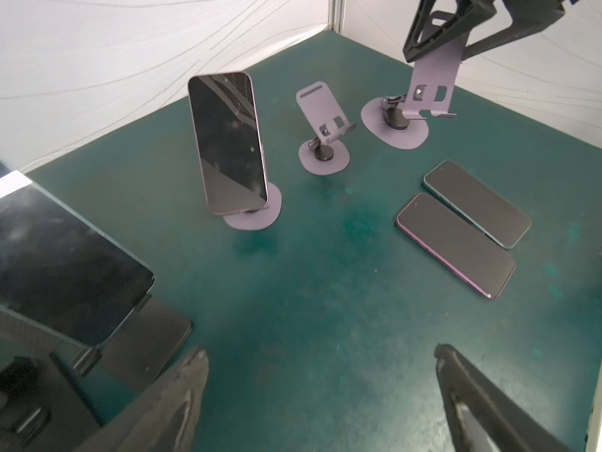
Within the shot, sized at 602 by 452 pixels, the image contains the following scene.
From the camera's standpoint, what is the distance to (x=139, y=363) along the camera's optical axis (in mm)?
267

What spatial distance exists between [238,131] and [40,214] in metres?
0.178

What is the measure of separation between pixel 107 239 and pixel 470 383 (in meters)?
0.268

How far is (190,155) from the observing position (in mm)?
428

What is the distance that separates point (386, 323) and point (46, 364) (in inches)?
13.58

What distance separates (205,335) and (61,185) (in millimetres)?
322

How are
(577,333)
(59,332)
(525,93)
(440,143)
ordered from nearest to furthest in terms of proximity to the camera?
1. (59,332)
2. (577,333)
3. (440,143)
4. (525,93)

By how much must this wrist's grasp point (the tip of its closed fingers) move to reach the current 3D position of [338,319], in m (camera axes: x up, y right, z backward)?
(-0.050, 0.037, -0.190)

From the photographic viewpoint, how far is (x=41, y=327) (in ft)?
0.670

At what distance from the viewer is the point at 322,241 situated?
0.337 m

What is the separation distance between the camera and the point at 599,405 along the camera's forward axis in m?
0.231

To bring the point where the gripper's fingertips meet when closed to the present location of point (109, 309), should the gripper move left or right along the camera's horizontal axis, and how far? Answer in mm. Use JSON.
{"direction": "left", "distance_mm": 168}

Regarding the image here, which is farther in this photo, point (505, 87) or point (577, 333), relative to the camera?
point (505, 87)

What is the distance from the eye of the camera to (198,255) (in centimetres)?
33.5

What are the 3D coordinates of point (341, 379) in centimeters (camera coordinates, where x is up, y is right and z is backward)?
(-14.4, 4.2, -25.6)

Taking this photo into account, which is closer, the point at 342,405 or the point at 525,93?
the point at 342,405

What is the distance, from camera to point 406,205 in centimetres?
36.1

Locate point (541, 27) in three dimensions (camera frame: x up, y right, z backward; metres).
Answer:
(0.145, 0.190, -0.178)

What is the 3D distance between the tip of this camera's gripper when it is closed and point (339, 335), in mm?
196

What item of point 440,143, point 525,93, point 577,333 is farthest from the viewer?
point 525,93

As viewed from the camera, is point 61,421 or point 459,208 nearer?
point 61,421

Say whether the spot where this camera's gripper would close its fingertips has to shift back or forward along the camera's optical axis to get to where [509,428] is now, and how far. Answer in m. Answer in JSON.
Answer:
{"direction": "back", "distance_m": 0.037}

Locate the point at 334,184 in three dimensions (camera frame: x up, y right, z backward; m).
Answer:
(0.061, 0.053, -0.386)

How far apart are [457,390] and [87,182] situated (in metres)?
0.503

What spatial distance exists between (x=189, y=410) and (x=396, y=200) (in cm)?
34.4

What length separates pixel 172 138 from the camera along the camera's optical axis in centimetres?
45.1

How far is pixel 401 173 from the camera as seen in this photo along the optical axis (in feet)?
1.290
